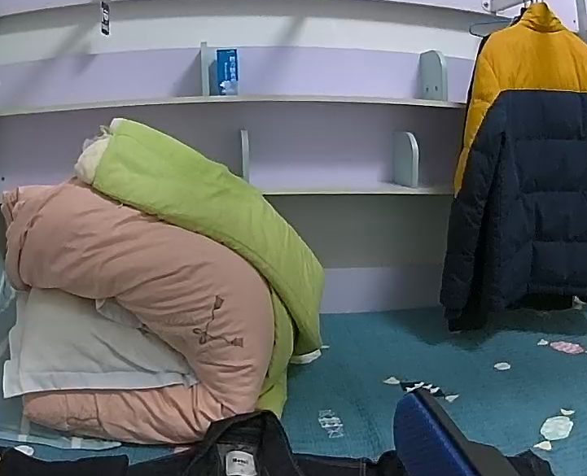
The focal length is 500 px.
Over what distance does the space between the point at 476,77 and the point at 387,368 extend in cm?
73.5

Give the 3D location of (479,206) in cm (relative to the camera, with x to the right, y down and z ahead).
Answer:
(44.3, -7.6, 113.3)

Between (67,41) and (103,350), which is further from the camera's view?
(67,41)

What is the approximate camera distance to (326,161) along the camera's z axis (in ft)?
4.519

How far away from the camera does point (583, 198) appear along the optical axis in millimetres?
1181

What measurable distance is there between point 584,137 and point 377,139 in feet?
1.939

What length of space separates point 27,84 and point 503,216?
130.6 cm

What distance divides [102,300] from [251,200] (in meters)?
0.390

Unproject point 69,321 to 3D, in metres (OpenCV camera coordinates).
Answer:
(-0.401, 0.152, 0.833)

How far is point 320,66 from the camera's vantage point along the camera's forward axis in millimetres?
1353

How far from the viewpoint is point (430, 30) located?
1391 mm

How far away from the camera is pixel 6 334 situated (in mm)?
1005

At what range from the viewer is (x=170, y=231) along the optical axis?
0.869 metres

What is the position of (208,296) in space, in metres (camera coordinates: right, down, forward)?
(-0.143, 0.100, 0.841)

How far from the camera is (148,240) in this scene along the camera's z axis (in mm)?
843

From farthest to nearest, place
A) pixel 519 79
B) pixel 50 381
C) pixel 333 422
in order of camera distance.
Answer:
pixel 519 79 → pixel 333 422 → pixel 50 381

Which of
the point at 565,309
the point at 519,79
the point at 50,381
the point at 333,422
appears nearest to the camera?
the point at 50,381

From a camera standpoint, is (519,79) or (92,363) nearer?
(92,363)

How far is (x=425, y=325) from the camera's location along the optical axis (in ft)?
4.650

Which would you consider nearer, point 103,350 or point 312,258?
point 103,350

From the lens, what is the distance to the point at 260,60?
132.5 cm

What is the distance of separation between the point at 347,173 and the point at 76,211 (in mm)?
789

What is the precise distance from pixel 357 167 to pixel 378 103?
0.194 m
